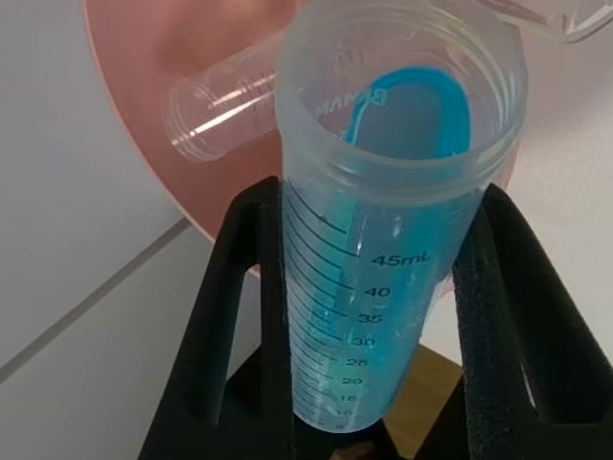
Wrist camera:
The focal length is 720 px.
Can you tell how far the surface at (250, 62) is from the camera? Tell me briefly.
Looks like 24.6 cm.
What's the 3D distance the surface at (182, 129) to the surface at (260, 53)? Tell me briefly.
Roughly 3.9 cm.
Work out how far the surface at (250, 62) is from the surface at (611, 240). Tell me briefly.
Around 14.5 cm, point to point.
